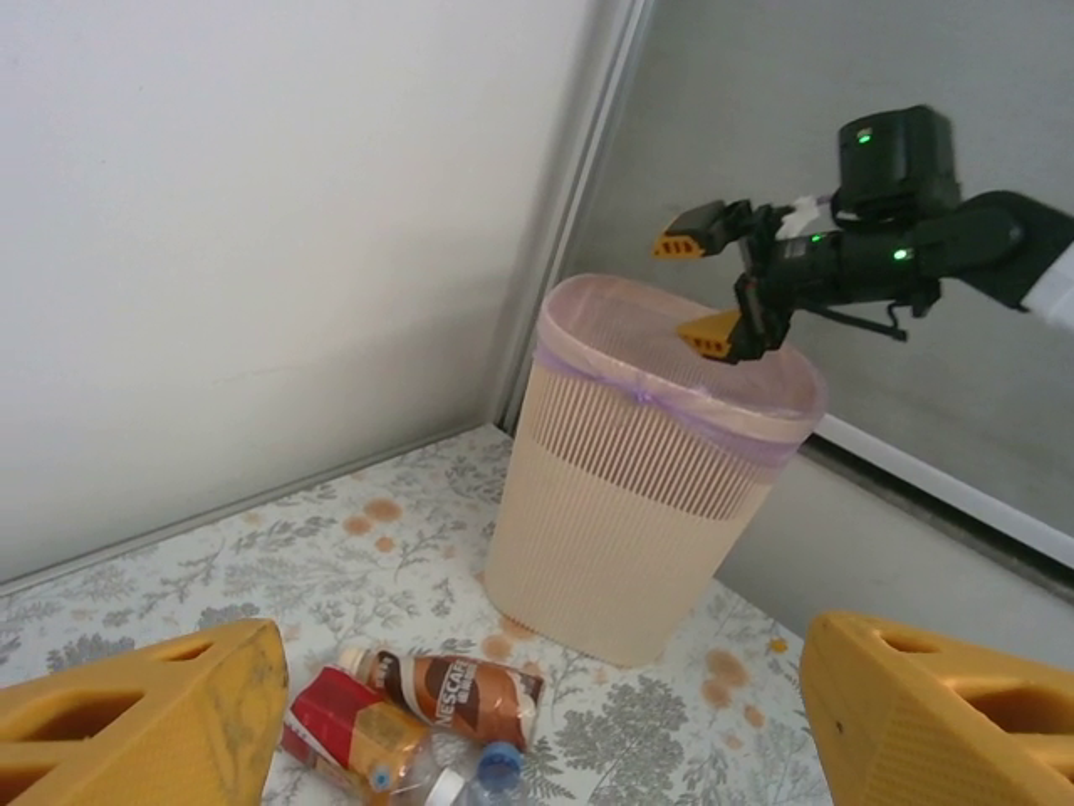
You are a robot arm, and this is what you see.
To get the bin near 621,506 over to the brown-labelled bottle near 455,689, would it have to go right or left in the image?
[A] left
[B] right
[A]
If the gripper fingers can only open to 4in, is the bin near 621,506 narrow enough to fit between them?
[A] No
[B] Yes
[A]
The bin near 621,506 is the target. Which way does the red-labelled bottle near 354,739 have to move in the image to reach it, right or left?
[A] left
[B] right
[B]
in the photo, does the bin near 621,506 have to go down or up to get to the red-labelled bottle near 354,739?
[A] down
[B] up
[A]
